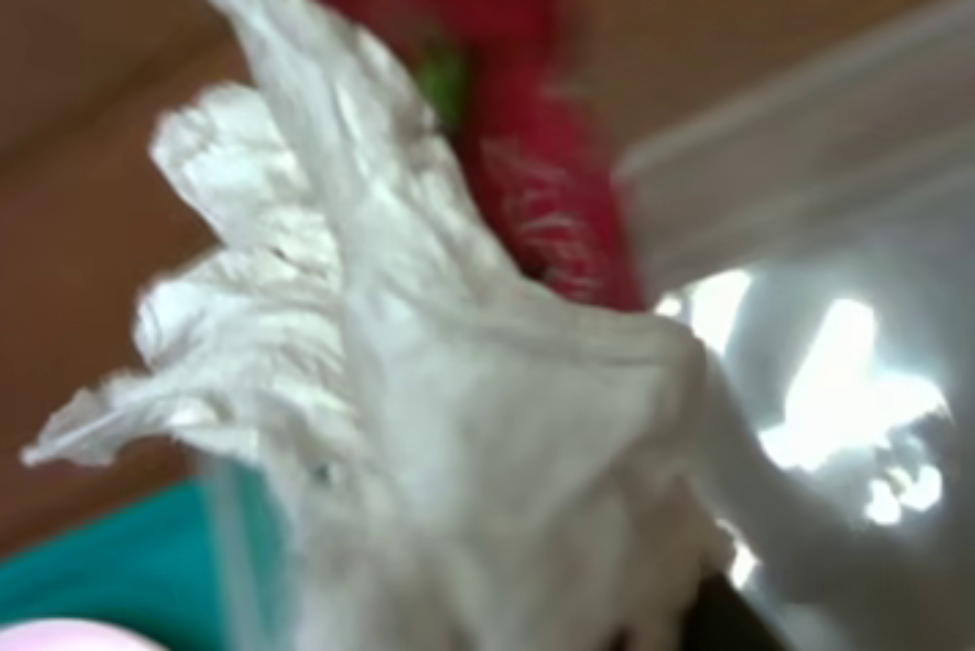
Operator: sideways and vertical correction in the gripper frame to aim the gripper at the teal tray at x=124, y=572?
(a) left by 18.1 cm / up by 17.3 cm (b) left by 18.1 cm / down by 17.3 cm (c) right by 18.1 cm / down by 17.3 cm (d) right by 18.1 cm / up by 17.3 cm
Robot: (b)
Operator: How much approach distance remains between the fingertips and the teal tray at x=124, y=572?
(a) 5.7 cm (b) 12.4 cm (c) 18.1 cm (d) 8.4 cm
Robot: (c)
